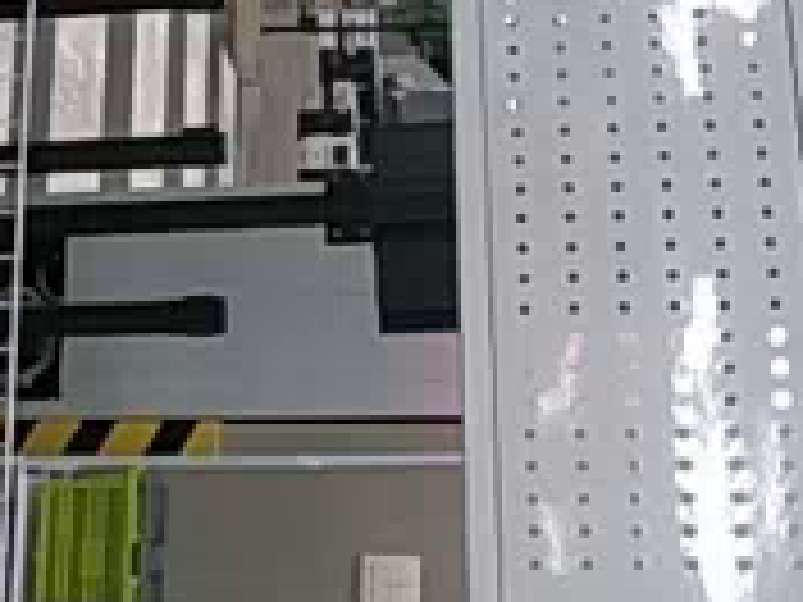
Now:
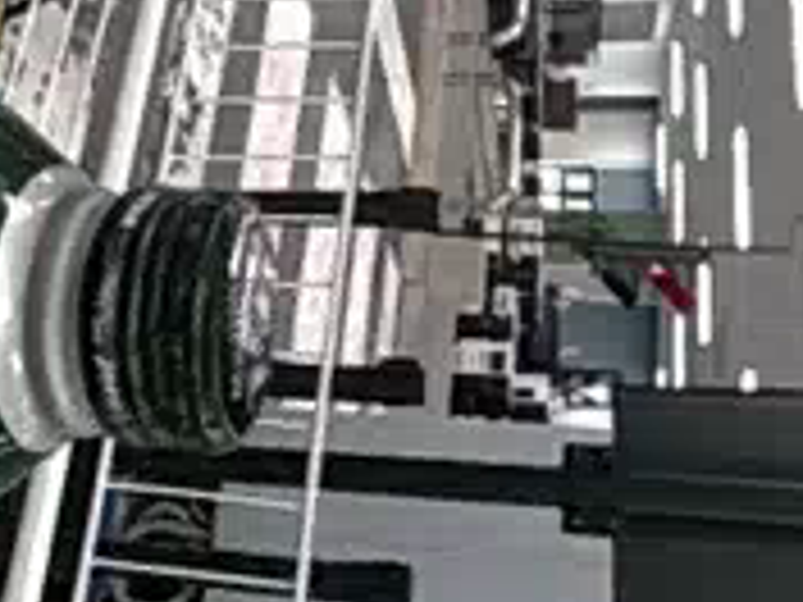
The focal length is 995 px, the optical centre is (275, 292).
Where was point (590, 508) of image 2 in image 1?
[347, 221]
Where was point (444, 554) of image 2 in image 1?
[265, 298]
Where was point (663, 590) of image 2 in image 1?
[418, 283]
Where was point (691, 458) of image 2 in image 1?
[429, 176]
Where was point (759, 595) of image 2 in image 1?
hidden
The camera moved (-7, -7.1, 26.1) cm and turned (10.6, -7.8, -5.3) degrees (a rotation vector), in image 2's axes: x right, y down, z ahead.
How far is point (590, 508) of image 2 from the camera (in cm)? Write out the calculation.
Same point in image 1: (347, 221)
Lens distortion: small
Without the rotation = (347, 221) rotated by (-10.6, 7.8, 5.3) degrees = (484, 420)
Disparity in x = 484 - 590 = -106 px
Pixels from centre = 484 - 275 = 209 px
Depth = (focal length × move right - pixels from centre × move ahead) / disparity = (995 × (-7) - 209 × 26.1) / (-106) = (-6965 - 5454.9) / (-106) = -12419.9 / (-106) = 117.2 cm
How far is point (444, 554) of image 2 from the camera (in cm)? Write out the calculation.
Same point in image 1: (265, 298)
Lens distortion: small
Without the rotation = (265, 298) rotated by (-10.6, 7.8, 5.3) degrees = (393, 491)
Disparity in y = 491 - 554 = -63 px
Pixels from centre = 491 - 292 = 199 px
Depth = (focal length × move down - pixels from centre × move ahead) / disparity = (995 × (-7.1) - 199 × 26.1) / (-63) = (-7064.5 - 5193.9) / (-63) = -12258.4 / (-63) = 194.6 cm
